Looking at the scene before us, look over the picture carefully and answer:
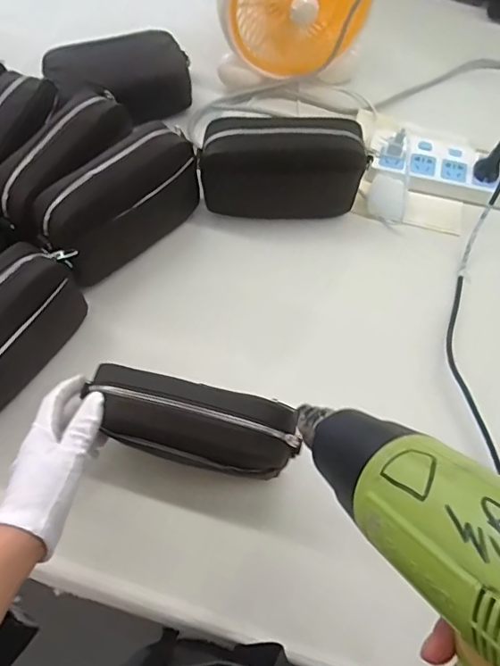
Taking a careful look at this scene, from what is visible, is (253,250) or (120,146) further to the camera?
(253,250)

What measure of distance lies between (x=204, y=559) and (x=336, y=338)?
292 mm

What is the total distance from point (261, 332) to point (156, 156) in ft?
0.781

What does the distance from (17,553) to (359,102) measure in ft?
2.372

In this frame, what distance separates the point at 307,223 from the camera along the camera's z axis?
2.170 ft

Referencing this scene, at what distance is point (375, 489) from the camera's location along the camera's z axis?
0.264 meters

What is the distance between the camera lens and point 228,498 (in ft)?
1.818

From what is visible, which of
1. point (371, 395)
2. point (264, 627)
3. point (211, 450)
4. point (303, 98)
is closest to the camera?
point (211, 450)

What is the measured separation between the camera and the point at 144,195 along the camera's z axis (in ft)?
1.817

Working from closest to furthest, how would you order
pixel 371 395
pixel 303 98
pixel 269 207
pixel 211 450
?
1. pixel 211 450
2. pixel 371 395
3. pixel 269 207
4. pixel 303 98

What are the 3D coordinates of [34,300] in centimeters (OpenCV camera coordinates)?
(-21.1, -3.2, 48.8)

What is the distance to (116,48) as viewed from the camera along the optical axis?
70.1 cm

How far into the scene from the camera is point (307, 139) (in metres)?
0.565

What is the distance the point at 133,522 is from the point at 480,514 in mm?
413

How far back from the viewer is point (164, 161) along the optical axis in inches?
21.82

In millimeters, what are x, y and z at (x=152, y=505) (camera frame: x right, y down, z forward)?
(-107, 189, 545)

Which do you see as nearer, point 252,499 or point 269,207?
point 252,499

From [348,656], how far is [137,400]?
1.026 ft

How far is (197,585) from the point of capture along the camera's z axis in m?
0.531

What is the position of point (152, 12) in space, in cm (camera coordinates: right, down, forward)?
(-38.6, -126.4, 196.7)

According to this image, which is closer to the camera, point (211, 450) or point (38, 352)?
point (211, 450)

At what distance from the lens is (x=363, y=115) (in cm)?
72.1
